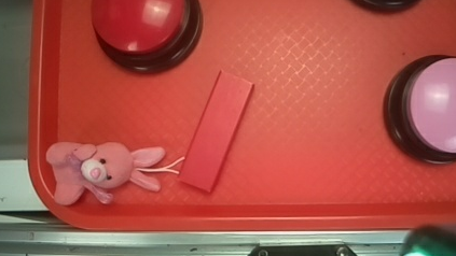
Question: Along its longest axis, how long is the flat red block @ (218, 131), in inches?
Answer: ~3.6 inches

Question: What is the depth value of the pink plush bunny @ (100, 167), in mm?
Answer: ~252 millimeters

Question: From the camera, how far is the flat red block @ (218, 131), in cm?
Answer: ~27.2 centimeters

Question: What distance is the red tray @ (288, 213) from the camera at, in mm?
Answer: ~278 millimeters

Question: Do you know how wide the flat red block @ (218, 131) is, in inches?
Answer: ~1.1 inches

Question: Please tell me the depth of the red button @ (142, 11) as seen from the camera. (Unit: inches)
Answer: ~9.9 inches

